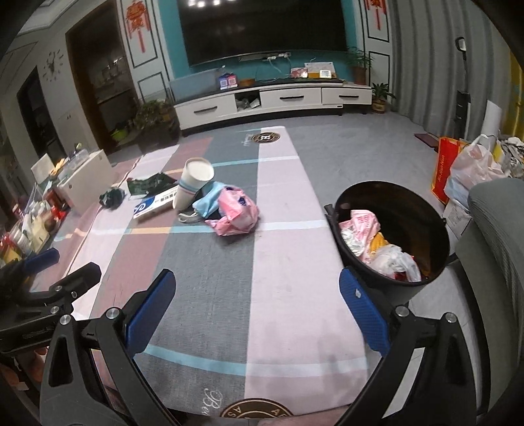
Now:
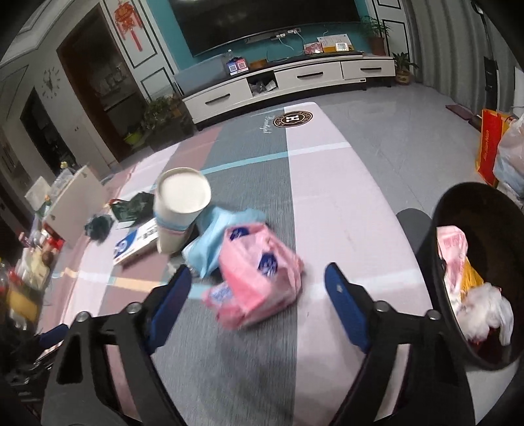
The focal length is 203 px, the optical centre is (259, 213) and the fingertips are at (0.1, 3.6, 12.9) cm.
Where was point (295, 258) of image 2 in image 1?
[255, 206]
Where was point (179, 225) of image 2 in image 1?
[195, 188]
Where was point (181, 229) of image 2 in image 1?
[195, 191]
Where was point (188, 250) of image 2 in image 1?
[196, 203]
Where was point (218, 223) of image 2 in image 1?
[217, 188]
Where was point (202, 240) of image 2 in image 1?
[206, 197]
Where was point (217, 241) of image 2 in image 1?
[215, 196]
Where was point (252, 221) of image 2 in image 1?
[234, 190]
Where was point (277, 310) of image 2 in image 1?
[244, 230]
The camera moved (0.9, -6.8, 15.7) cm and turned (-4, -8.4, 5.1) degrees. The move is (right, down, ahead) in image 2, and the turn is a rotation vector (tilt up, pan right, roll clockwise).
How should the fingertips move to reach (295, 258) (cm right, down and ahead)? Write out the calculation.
Match in image 1: (255, 206)
Lens distortion: small
With the camera's turn undone = (255, 206) rotated by (4, 8.4, -5.1) degrees = (284, 191)
Disparity in y = 191 - 258 = -67 px
Pixels from centre = 191 - 213 = -22 px
Depth = (focal length · move down - pixels from centre · move ahead) / disparity = (203 · (-6.8) - (-22) · 15.7) / (-67) = (-1380.4 - (-345.4)) / (-67) = -1035 / (-67) = 15.4 cm
Right of the camera ≈ 2.9 cm
Down from the camera ≈ 3.5 cm
Offset = (right, down, depth) - fingertips = (2.9, 3.5, 15.4) - (0.1, 3.6, 12.9) = (2.8, -0.1, 2.5) cm
Would closing now pinch that exact spot? no
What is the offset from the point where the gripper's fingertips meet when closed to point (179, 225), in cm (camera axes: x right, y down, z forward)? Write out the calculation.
Match in image 1: (195, 188)
Lens distortion: small
With the camera's turn undone = (195, 188) rotated by (4, 8.4, -5.1) degrees = (223, 179)
Disparity in y = 179 - 225 = -46 px
Pixels from centre = 179 - 213 = -34 px
Depth = (focal length · move down - pixels from centre · move ahead) / disparity = (203 · (-6.8) - (-34) · 15.7) / (-46) = (-1380.4 - (-533.8)) / (-46) = -846.6 / (-46) = 18.4 cm
Right of the camera ≈ -7.7 cm
Down from the camera ≈ 1.2 cm
Offset = (right, down, depth) - fingertips = (-7.7, 1.2, 18.4) - (0.1, 3.6, 12.9) = (-7.8, -2.4, 5.5) cm
Would closing now pinch that exact spot? no
